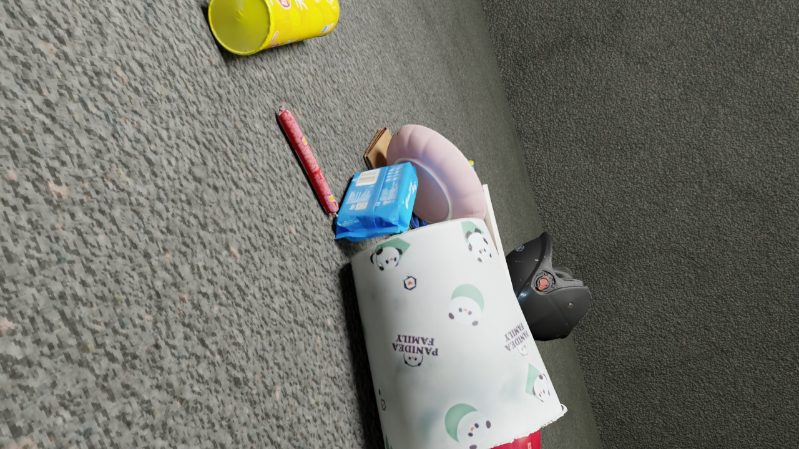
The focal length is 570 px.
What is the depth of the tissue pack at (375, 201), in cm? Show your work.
Opposite edges: (340, 206), (413, 206)
Physical size: about 10.0 cm
Apparent size = 413 - 340 = 73 px
Distance = focal length * physical size / apparent size = 570 * 10.0 / 73 = 78.1 cm
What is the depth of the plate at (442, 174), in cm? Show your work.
Opposite edges: (407, 124), (458, 218)
Physical size: about 16.3 cm
Apparent size = sqrt((458 - 407)^2 + (218 - 124)^2) = 107 px
Distance = focal length * physical size / apparent size = 570 * 16.3 / 107 = 86.8 cm
